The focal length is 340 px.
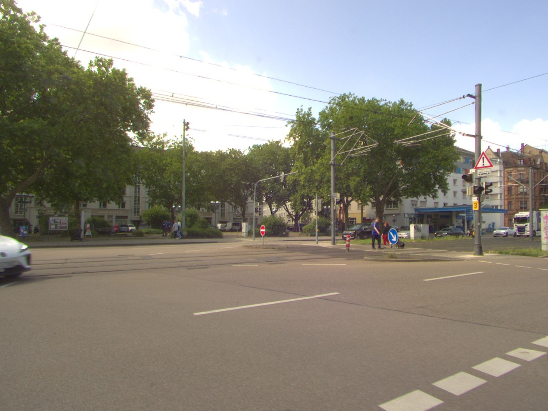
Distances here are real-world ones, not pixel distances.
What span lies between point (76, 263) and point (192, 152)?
5488 centimetres

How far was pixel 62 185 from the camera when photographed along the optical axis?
3684 centimetres

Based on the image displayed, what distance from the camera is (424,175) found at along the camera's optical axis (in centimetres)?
4599

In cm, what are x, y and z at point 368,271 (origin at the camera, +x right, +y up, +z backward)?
(291, -194, -1020)

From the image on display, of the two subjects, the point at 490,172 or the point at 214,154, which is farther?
the point at 214,154

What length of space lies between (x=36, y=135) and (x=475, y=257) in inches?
1155

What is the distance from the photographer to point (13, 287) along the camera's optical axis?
291 inches

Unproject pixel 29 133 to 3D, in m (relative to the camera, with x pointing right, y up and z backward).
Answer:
(-17.81, 5.03, -25.50)

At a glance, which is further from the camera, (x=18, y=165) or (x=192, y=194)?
(x=192, y=194)

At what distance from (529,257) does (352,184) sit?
97.8 feet

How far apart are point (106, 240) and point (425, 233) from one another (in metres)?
27.9

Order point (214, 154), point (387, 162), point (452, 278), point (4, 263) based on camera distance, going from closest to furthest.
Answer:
point (4, 263)
point (452, 278)
point (387, 162)
point (214, 154)

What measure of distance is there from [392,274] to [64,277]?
8.67 m

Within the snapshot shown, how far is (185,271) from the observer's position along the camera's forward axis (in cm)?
982

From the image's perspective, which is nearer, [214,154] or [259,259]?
[259,259]

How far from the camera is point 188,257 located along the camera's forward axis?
45.1 ft

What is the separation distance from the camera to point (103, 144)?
1136 inches

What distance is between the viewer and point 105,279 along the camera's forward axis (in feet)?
28.0

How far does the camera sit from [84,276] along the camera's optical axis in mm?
9023

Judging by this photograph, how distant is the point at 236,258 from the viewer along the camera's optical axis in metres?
13.7

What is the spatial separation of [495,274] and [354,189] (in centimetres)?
3531

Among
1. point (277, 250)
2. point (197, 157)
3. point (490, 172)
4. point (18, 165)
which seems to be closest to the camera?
point (490, 172)

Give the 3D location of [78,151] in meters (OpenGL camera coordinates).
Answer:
(-18.11, 4.80, -32.23)
